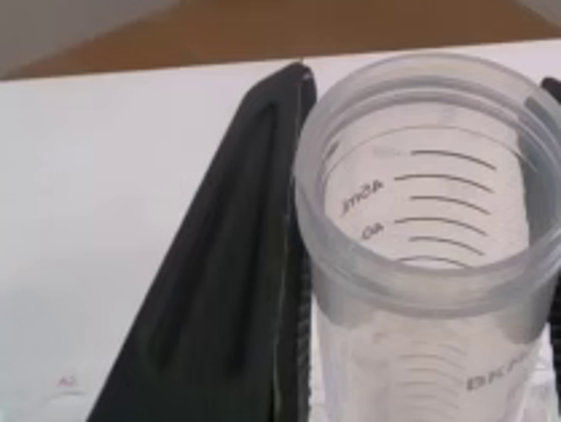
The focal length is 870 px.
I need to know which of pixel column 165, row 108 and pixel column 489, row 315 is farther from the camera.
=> Pixel column 165, row 108
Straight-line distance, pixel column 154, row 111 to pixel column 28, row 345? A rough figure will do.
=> 121 mm
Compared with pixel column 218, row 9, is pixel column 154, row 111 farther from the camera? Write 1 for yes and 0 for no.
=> 0
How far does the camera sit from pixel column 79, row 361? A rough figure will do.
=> 367 mm
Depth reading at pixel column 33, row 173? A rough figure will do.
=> 411 mm
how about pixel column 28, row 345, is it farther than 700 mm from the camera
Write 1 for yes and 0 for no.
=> 0
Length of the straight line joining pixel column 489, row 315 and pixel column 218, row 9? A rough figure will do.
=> 1328 mm
